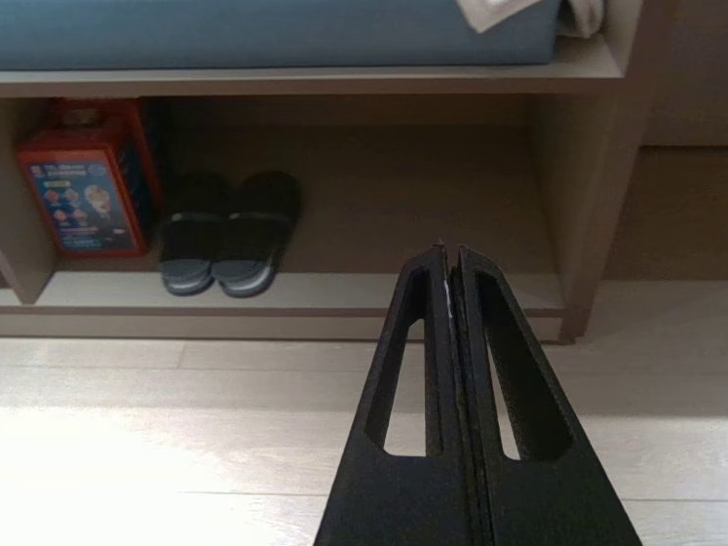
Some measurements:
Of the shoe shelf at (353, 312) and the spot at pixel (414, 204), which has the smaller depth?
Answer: shoe shelf at (353, 312)
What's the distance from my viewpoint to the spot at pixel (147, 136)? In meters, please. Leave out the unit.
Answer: 1.037
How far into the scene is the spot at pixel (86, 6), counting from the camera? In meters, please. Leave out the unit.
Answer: 0.672
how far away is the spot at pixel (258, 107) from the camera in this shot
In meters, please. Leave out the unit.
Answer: 1.273
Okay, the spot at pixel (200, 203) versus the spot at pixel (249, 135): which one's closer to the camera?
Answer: spot at pixel (200, 203)
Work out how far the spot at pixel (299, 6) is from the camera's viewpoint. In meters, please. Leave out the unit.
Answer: 0.658
